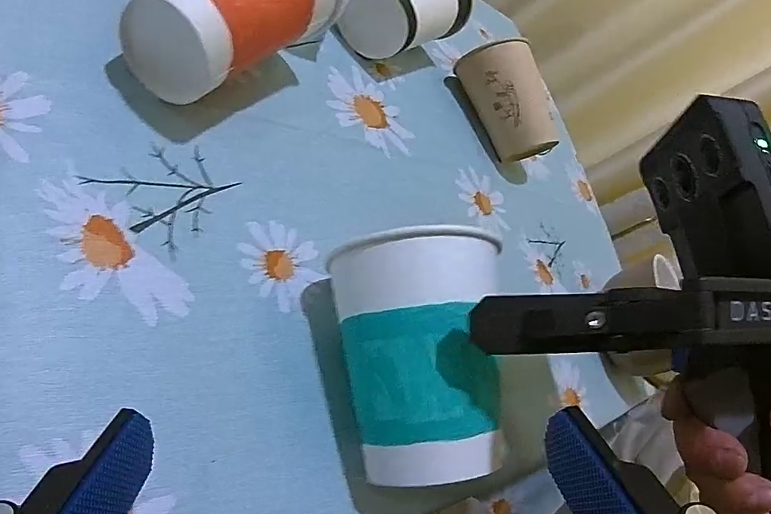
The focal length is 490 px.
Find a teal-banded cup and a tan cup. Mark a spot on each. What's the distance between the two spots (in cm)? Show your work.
Teal-banded cup: pixel (409, 288), depth ≈ 16.7 cm
Tan cup: pixel (502, 80), depth ≈ 34.1 cm
Gap in the image plane ≈ 17.9 cm
Depth gap = 34.1 − 16.7 = 17.4 cm
Distance = √(gap in the image plane² + depth gap²) = √(17.9² + 17.4²) = 25.0 cm
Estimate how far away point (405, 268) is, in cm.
16.8
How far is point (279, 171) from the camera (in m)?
0.230
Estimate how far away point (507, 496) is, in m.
0.507
